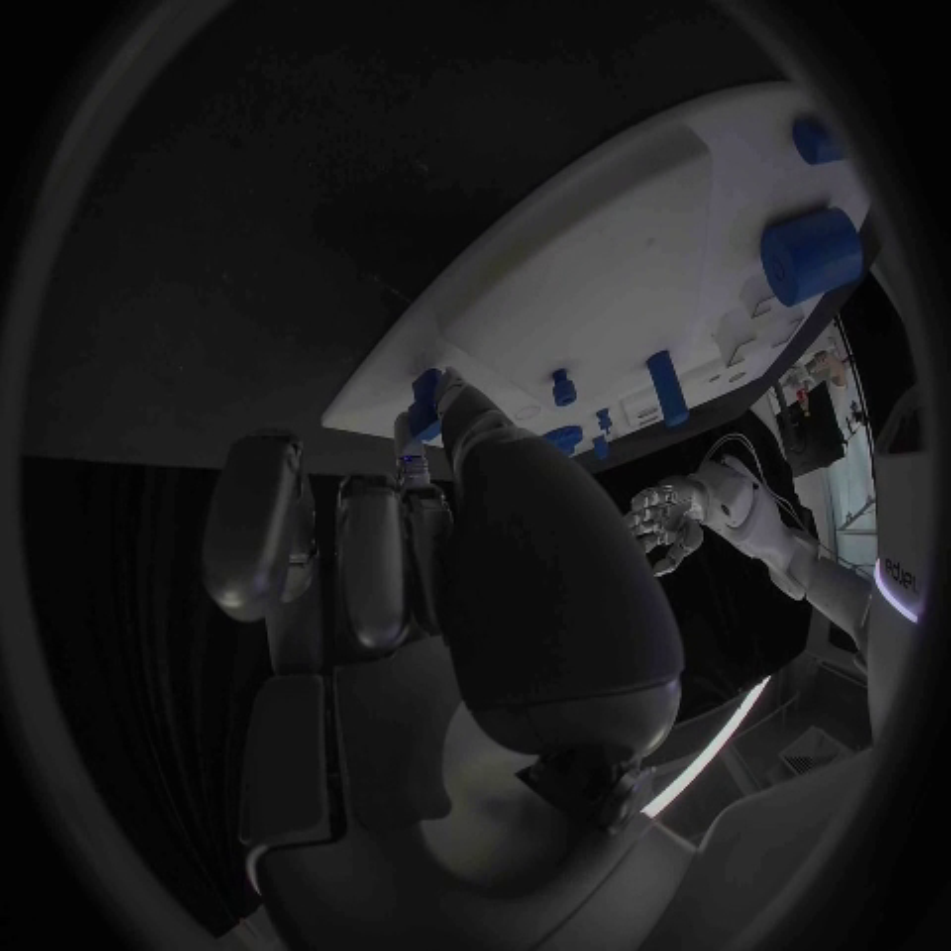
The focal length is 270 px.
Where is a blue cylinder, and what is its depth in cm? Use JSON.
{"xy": [662, 367], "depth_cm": 13.6}
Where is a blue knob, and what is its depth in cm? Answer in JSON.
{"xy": [565, 395], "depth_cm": 13.9}
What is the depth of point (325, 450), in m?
0.216
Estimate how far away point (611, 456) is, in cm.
54.2
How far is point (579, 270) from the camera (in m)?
0.079
